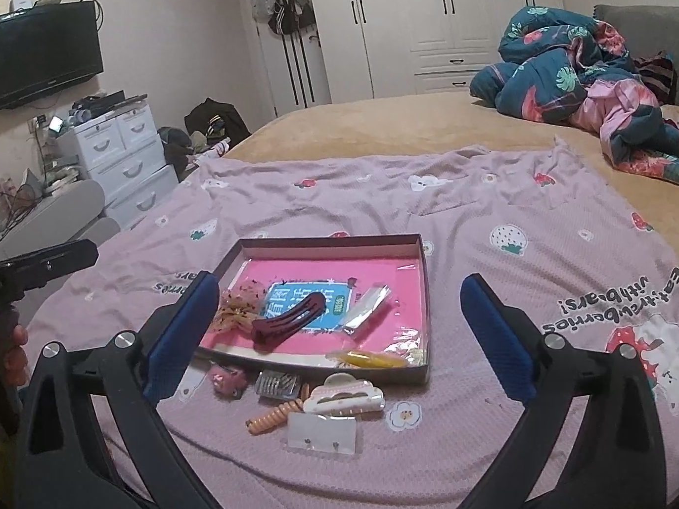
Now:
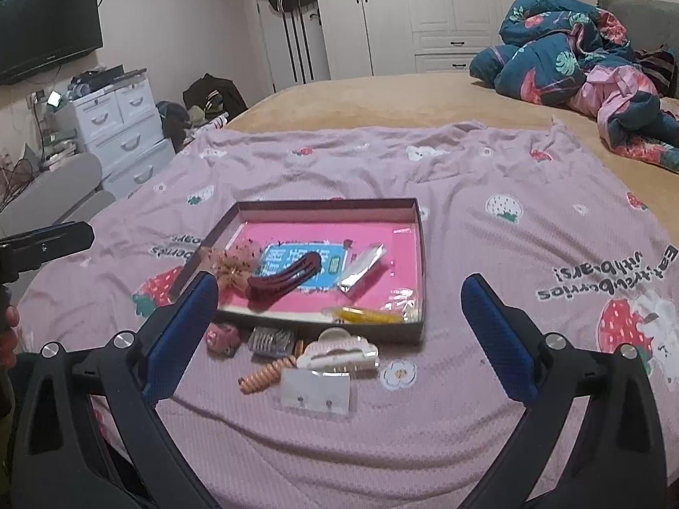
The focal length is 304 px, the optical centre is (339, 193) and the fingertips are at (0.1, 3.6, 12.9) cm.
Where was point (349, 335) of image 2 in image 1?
[355, 379]
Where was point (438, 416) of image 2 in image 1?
[443, 455]
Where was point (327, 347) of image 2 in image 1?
[333, 391]
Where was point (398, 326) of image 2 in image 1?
[403, 369]
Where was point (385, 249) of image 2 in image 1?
[389, 289]
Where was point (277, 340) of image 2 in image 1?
[283, 383]
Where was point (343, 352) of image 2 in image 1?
[349, 396]
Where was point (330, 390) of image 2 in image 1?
[336, 432]
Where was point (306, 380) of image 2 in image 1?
[313, 422]
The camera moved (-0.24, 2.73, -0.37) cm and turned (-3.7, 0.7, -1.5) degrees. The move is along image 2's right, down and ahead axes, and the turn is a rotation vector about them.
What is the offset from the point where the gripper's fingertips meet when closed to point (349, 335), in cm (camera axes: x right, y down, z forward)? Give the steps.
In image 1: (355, 379)
Lens distortion: too large to triangulate
Depth ≈ 26.7 cm
Right of the camera ≈ 1.0 cm
Down from the camera ≈ 13.5 cm
From the fingertips = (right, down, depth) - fingertips = (1.0, 13.5, 26.7) - (0.1, 3.6, 12.9) = (0.9, 9.9, 13.8) cm
Between the fingers? no
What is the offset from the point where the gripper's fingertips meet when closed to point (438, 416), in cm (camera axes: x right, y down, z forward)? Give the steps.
In image 1: (443, 455)
Lens distortion: too large to triangulate
Depth ≈ 19.5 cm
Right of the camera ≈ 8.4 cm
Down from the camera ≈ 18.9 cm
From the fingertips = (right, down, depth) - fingertips = (8.4, 18.9, 19.5) - (0.1, 3.6, 12.9) = (8.3, 15.3, 6.6) cm
Between the fingers? no
